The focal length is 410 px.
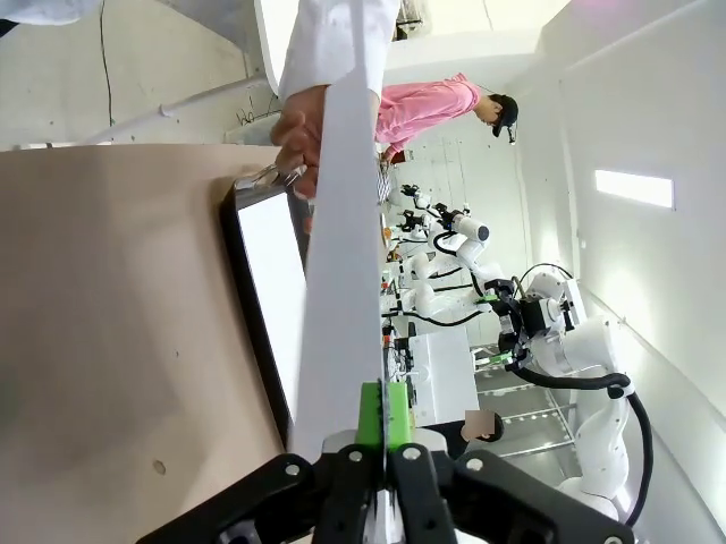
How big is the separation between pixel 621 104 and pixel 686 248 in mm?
1040

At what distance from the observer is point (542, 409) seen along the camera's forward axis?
4.327 metres

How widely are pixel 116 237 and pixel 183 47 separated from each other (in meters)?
2.067

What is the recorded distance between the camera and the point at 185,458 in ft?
0.995

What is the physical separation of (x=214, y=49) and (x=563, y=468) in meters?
4.800

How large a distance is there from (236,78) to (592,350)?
8.731 feet

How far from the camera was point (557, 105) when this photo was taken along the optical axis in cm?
312.1

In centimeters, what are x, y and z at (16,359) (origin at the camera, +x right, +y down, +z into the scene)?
(-18.7, 4.4, 16.1)

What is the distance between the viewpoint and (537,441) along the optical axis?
3936 millimetres

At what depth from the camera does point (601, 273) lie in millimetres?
3125

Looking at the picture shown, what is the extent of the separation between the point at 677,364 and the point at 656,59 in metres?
1.924

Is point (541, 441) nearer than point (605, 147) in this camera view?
No

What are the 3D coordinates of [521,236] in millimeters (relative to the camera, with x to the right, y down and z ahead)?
(1988, -521, 4878)

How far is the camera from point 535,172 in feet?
13.519

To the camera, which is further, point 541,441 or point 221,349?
point 541,441

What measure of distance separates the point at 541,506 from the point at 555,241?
174.94 inches

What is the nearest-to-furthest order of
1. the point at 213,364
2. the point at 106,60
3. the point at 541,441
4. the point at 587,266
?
the point at 213,364 → the point at 106,60 → the point at 587,266 → the point at 541,441

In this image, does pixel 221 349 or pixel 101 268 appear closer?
pixel 101 268

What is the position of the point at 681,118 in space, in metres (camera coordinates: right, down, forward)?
(1.723, -0.864, 1.618)

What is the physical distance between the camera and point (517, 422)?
428.5cm

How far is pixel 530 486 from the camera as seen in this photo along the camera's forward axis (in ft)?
0.284

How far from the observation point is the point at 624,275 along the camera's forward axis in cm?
272.1

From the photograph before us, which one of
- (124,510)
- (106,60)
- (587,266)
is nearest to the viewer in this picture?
(124,510)
